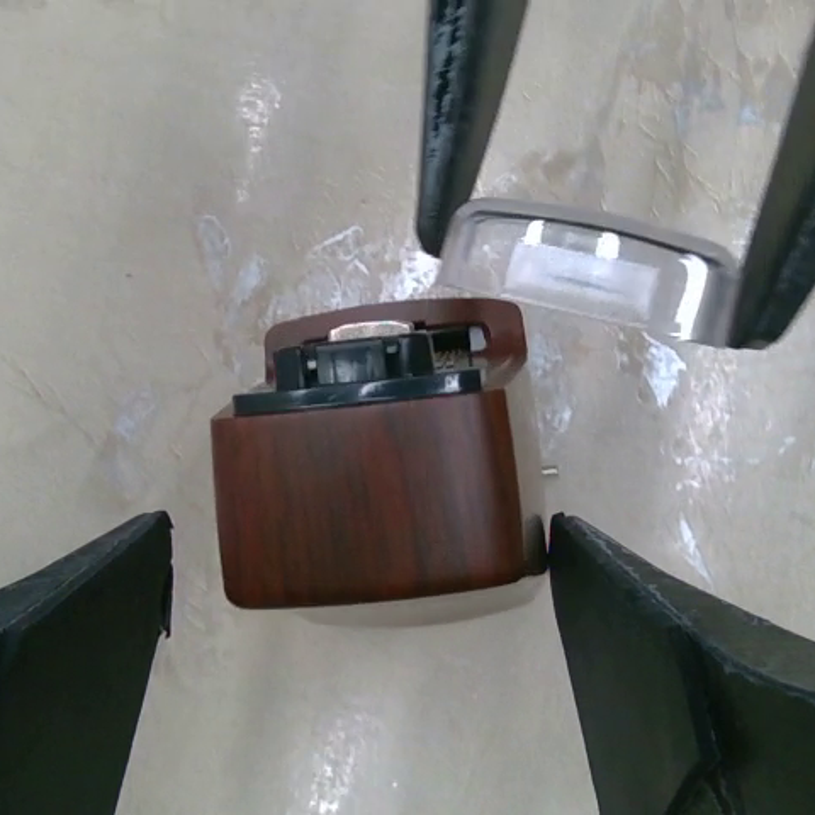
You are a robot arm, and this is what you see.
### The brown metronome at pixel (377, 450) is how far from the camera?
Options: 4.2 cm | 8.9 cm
8.9 cm

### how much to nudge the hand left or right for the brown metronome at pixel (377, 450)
Right by 0.6 cm.

